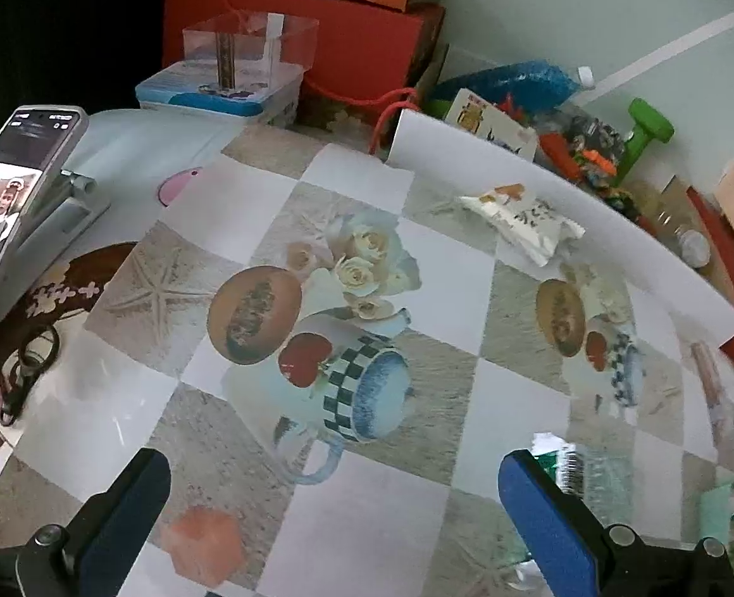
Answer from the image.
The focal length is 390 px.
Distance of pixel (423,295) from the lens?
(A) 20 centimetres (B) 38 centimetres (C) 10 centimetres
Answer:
A
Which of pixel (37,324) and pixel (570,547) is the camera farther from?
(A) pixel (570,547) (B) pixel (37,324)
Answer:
B
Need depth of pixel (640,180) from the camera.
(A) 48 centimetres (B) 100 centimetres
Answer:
A
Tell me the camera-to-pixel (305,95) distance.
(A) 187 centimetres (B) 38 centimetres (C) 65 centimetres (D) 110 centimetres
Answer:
B
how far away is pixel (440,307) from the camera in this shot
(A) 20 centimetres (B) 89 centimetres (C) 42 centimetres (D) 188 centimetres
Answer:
A
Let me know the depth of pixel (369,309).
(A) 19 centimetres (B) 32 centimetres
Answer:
A
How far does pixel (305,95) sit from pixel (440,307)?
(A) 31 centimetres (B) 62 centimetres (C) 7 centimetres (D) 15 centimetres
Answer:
A
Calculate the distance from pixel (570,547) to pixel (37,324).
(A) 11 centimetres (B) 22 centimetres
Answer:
B
